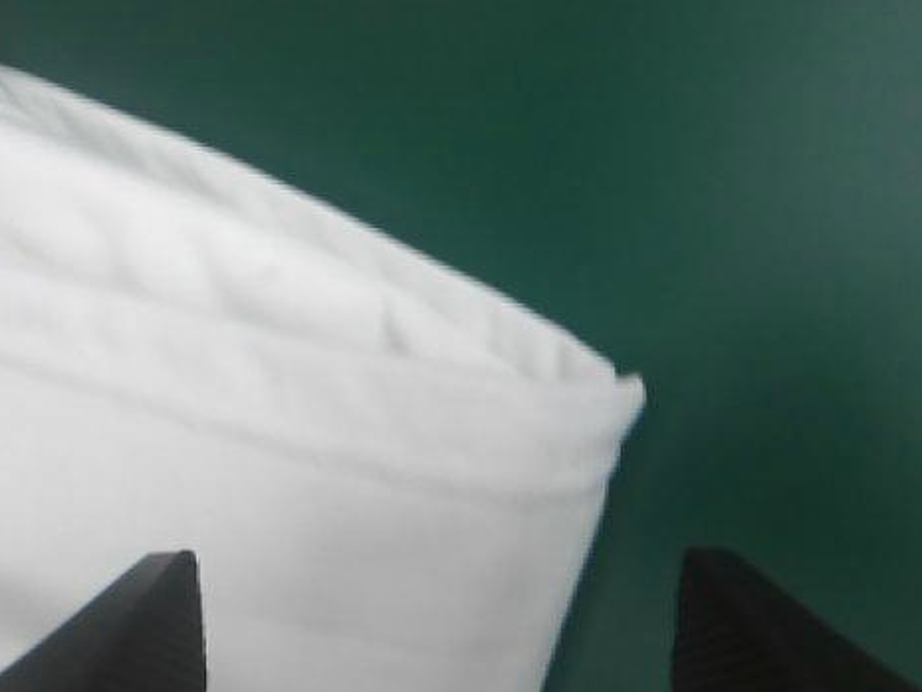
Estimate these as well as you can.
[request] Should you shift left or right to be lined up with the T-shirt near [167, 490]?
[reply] Left
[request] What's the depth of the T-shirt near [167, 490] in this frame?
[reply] ~9 inches
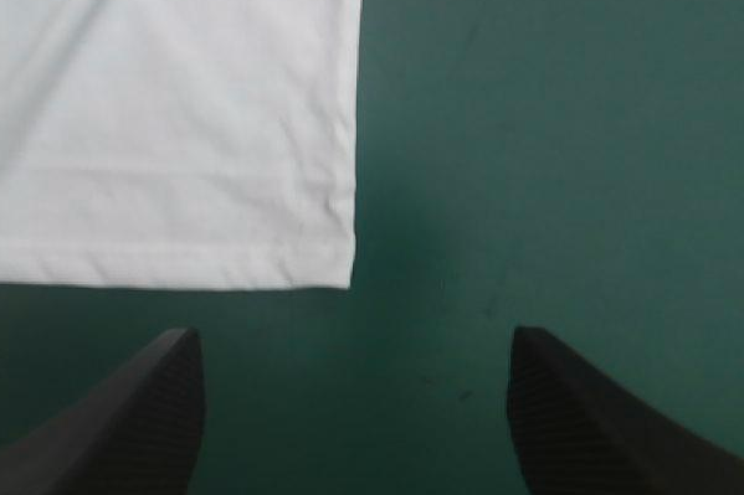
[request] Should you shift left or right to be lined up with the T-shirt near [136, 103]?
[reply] Left
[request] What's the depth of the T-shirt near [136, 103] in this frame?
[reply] ~11 inches
